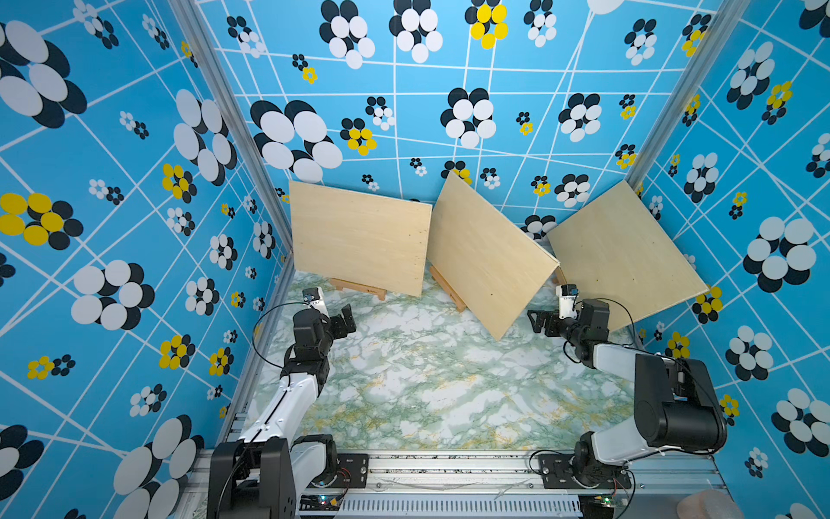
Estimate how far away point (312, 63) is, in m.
0.80
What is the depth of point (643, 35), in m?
0.76
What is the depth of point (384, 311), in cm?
104.2
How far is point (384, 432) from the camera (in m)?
0.81
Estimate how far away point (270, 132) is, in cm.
92.9
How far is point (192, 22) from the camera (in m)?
0.71
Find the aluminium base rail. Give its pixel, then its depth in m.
(369, 484), 0.737 m
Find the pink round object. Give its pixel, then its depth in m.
(704, 506), 0.696 m
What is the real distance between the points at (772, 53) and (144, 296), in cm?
133.8
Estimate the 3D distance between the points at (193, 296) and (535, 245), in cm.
83.6
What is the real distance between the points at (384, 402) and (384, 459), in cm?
13.6
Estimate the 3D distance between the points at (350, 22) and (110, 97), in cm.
50.2
